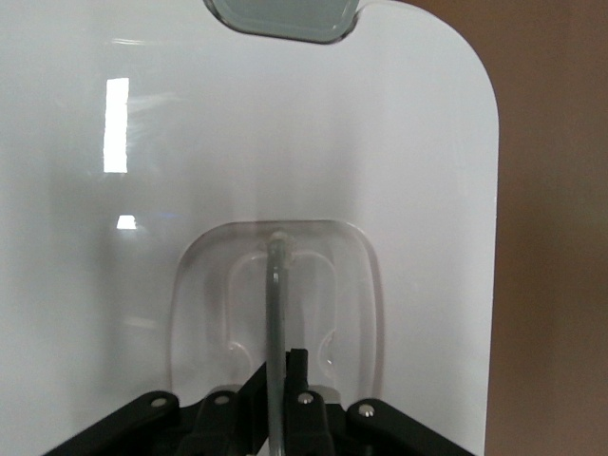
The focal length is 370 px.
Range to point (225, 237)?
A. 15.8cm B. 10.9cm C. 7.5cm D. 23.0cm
D
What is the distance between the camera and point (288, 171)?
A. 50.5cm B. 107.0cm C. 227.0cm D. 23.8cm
D
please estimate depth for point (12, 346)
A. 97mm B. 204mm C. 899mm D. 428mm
B
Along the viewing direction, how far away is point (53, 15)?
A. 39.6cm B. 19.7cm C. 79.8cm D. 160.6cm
B
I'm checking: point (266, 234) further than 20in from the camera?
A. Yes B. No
B
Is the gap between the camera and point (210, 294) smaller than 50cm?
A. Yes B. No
A
